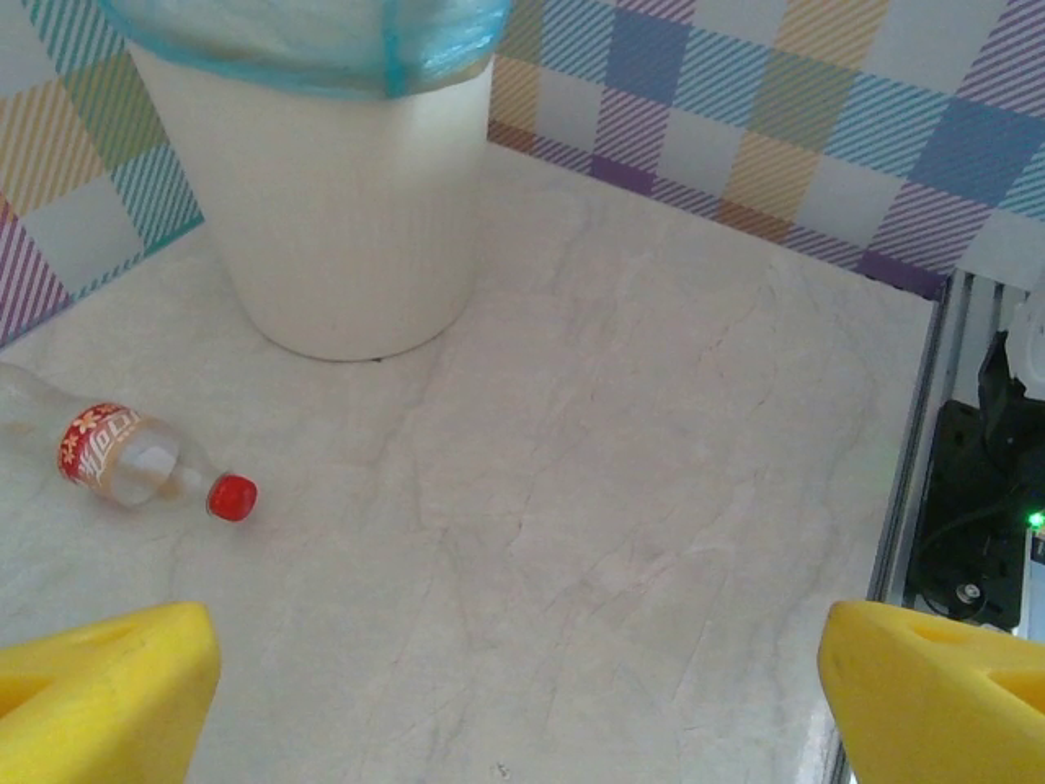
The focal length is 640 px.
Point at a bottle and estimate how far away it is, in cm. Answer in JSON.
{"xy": [124, 456], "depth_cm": 42.7}
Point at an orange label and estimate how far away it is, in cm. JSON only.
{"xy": [88, 449], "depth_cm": 42.5}
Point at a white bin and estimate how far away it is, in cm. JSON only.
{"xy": [338, 204], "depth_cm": 43.2}
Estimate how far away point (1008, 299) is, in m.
0.661
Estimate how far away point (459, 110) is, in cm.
42.3
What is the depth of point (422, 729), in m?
0.380
